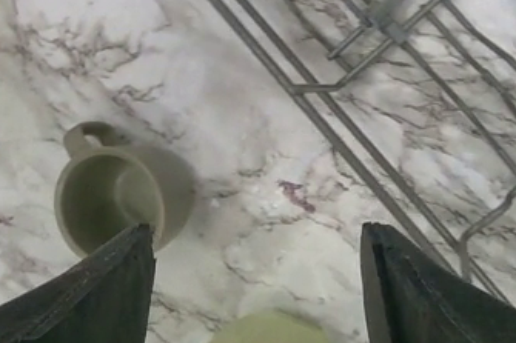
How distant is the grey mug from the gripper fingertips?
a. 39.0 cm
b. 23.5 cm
b
